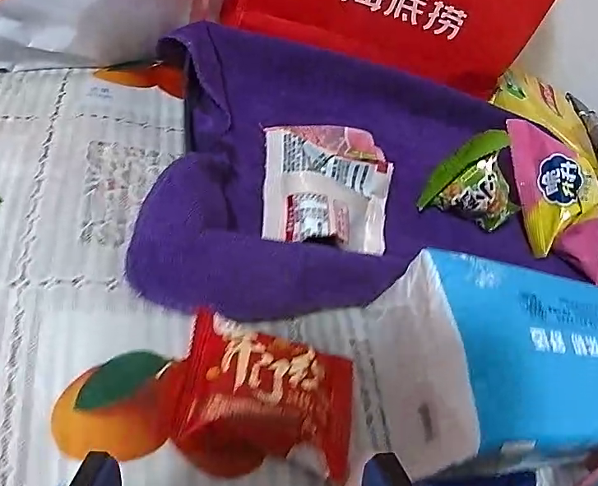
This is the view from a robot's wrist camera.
point <135, 382> depth (cm): 18
point <133, 241> depth (cm): 21
point <325, 386> depth (cm): 19
point <322, 110> depth (cm): 36
point <495, 379> depth (cm): 17
point <250, 402> depth (cm): 17
camera depth of point <401, 377> (cm): 21
